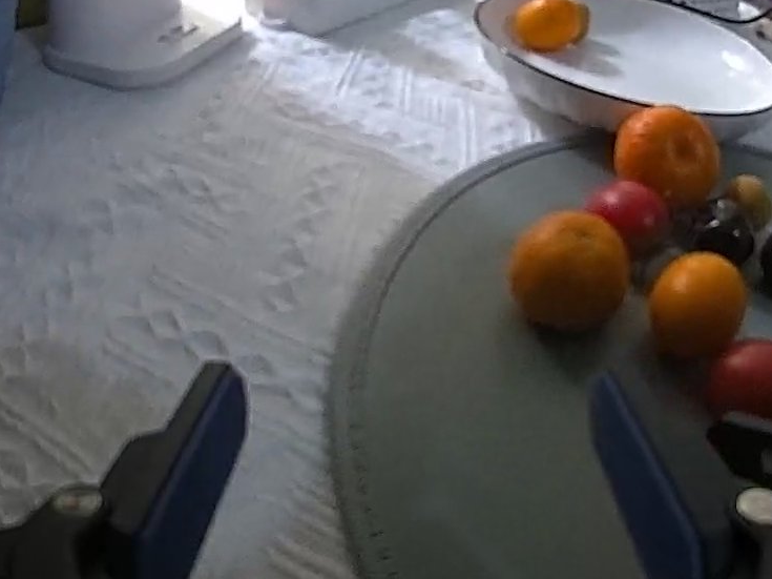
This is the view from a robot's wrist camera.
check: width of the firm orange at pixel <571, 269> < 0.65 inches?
No.
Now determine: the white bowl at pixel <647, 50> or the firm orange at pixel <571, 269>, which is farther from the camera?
The white bowl.
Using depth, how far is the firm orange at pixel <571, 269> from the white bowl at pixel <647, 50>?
24.6 centimeters.
